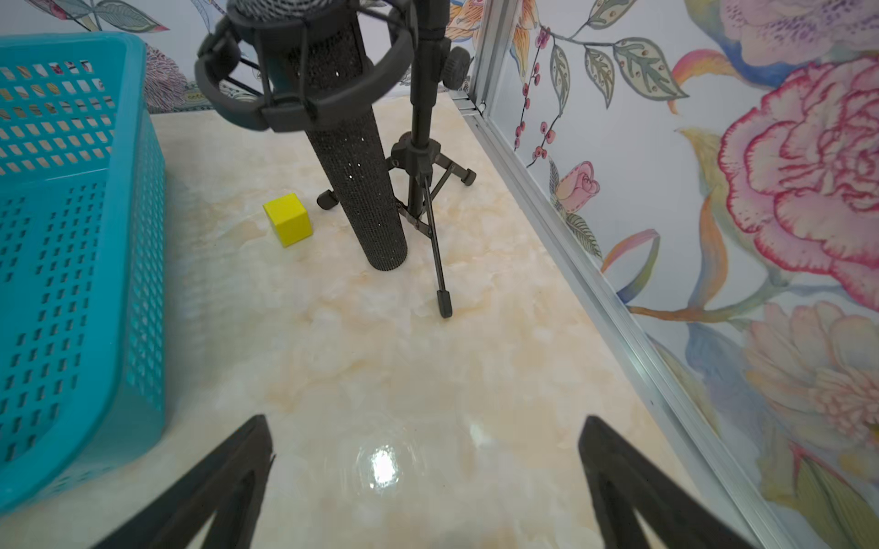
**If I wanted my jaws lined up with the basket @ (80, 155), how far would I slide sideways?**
left by 0.336 meters

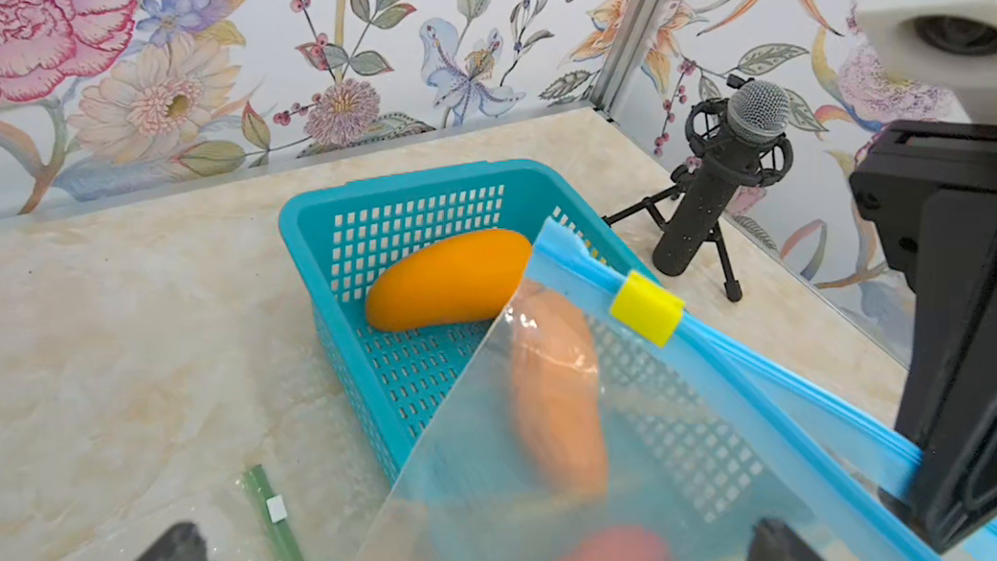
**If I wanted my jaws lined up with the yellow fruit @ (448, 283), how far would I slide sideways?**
left by 0.025 meters

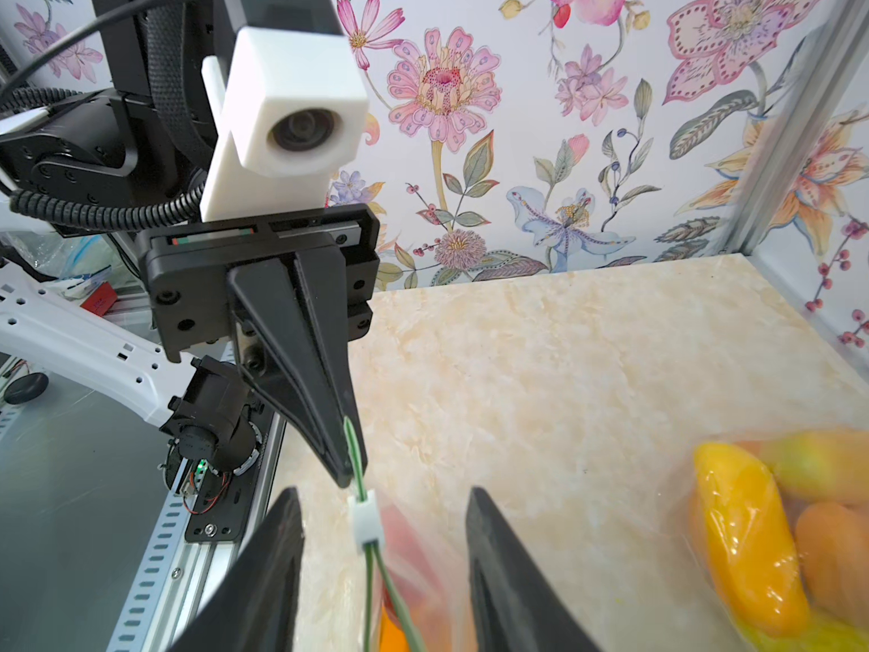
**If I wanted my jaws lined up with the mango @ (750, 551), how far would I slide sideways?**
right by 0.245 meters

